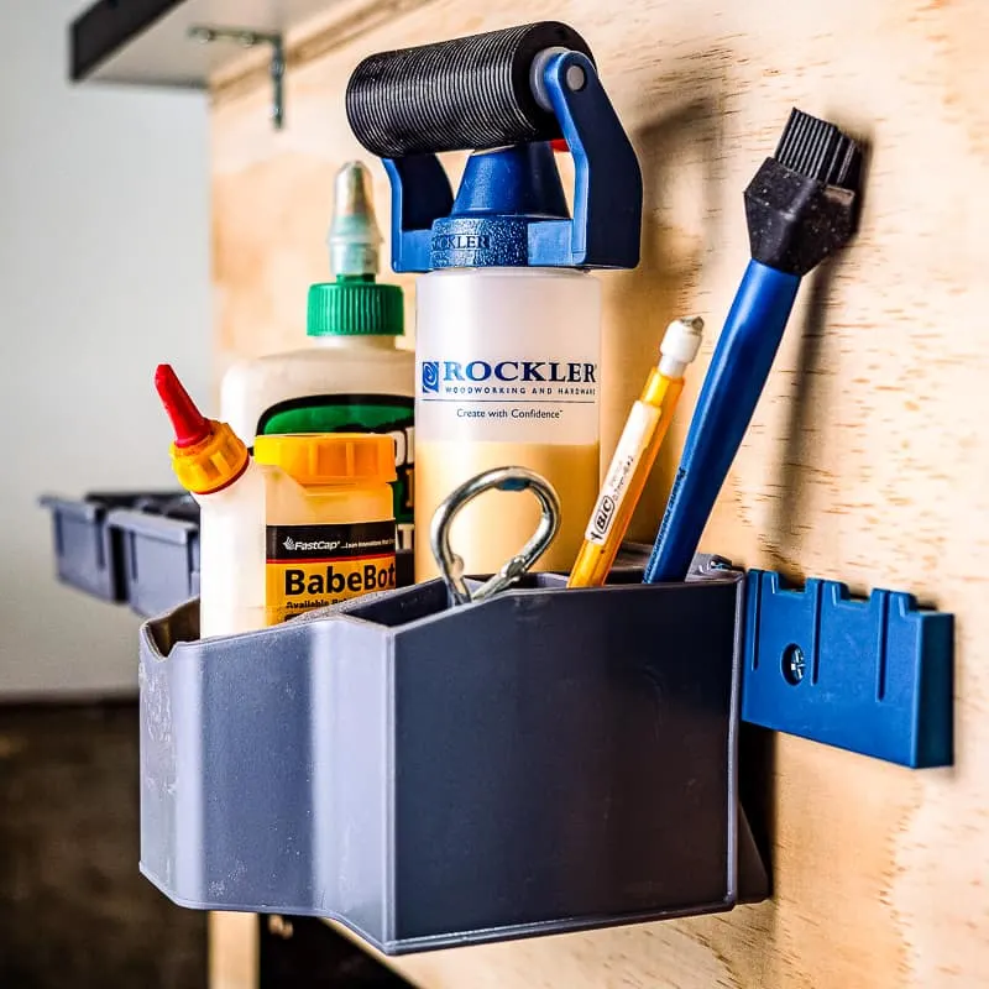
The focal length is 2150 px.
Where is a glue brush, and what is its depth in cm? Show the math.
Pixel: (759, 317)
Edges: (659, 580), (830, 124)
Span in pixels = sqrt((830 - 659)**2 + (580 - 124)**2) = 487 px
Actual span ~ 12.9 cm
Distance from the camera = focal length * actual span / span in pixels = 2150 * 12.9 / 487 = 57.0 cm
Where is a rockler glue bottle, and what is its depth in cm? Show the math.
Pixel: (501, 270)
Edges: (496, 32), (516, 551)
Span in pixels = sqrt((516 - 496)**2 + (551 - 32)**2) = 519 px
Actual span ~ 15.1 cm
Distance from the camera = focal length * actual span / span in pixels = 2150 * 15.1 / 519 = 62.6 cm
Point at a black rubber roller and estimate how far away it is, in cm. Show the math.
Pixel: (455, 93)
Edges: (349, 118), (591, 58)
Span in pixels = sqrt((591 - 349)**2 + (118 - 58)**2) = 249 px
Actual span ~ 7.2 cm
Distance from the camera = focal length * actual span / span in pixels = 2150 * 7.2 / 249 = 62.2 cm
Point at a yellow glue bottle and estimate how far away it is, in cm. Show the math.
Pixel: (281, 516)
Edges: (155, 385), (387, 587)
Span in pixels = sqrt((387 - 155)**2 + (587 - 385)**2) = 308 px
Actual span ~ 8.9 cm
Distance from the camera = focal length * actual span / span in pixels = 2150 * 8.9 / 308 = 62.1 cm
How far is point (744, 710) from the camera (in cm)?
59.7
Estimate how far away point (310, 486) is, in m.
0.62
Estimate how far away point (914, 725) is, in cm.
54.0
